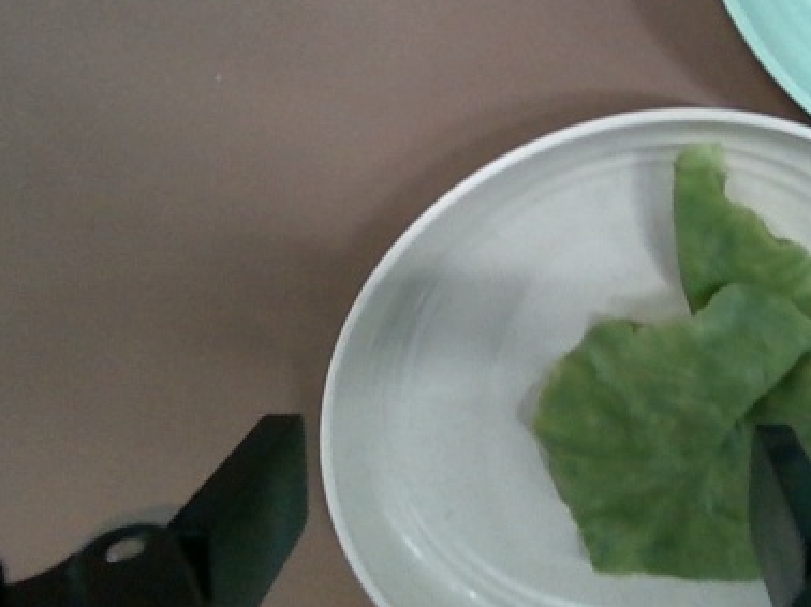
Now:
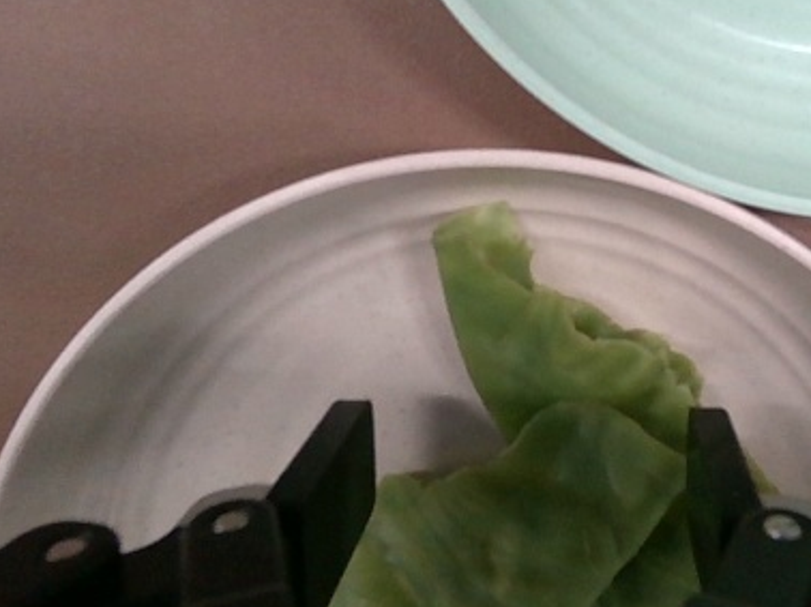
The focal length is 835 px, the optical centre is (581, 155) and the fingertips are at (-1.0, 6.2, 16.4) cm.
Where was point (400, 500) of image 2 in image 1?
[610, 339]
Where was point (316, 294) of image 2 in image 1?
[568, 191]
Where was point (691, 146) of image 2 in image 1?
out of view
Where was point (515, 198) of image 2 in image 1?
[726, 140]
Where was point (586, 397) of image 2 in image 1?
[756, 281]
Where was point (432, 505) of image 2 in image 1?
[639, 343]
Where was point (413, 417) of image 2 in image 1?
[623, 282]
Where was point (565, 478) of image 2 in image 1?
[735, 333]
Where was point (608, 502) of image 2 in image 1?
[762, 351]
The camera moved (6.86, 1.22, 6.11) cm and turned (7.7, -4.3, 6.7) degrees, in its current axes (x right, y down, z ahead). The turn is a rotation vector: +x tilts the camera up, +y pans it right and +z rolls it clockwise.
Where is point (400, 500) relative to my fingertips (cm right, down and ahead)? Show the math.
In image 1: (610, 339)
Lens distortion: small
Without the rotation = (610, 339) rotated by (-7.7, 4.3, -6.7) degrees = (704, 454)
Shift in x = 704 - 400 = 304 px
Pixels from centre = 704 - 581 = 123 px
Depth = (focal length × move right - pixels from centre × move ahead) / shift = (835 × 6.86 - 123 × 6.11) / 304 = (5728.1 - 751.53) / 304 = 4976.57 / 304 = 16.4 cm
Right of the camera = (x - centre x) × depth / focal length = (400 - 581) × 16.4 / 835 = -3.6 cm
Down from the camera = (y - centre y) × depth / focal length = (500 - 155) × 16.4 / 835 = 6.8 cm
Offset = (right, down, depth) - fingertips = (-3.6, 6.8, 16.4) - (-1.0, 6.2, 16.4) = (-2.6, 0.6, 0.0) cm
Between the fingers? maybe
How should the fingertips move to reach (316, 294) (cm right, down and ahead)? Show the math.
In image 1: (568, 191)
Lens distortion: small
Without the rotation = (568, 191) rotated by (-7.7, 4.3, -6.7) degrees = (642, 302)
Shift in x = 642 - 316 = 326 px
Pixels from centre = 642 - 581 = 61 px
Depth = (focal length × move right - pixels from centre × move ahead) / shift = (835 × 6.86 - 61 × 6.11) / 326 = (5728.1 - 372.71) / 326 = 5355.39 / 326 = 16.4 cm
Right of the camera = (x - centre x) × depth / focal length = (316 - 581) × 16.4 / 835 = -5.2 cm
Down from the camera = (y - centre y) × depth / focal length = (294 - 155) × 16.4 / 835 = 2.7 cm
Offset = (right, down, depth) - fingertips = (-5.2, 2.7, 16.4) - (-1.0, 6.2, 16.4) = (-4.2, -3.5, 0.0) cm
Between the fingers? no
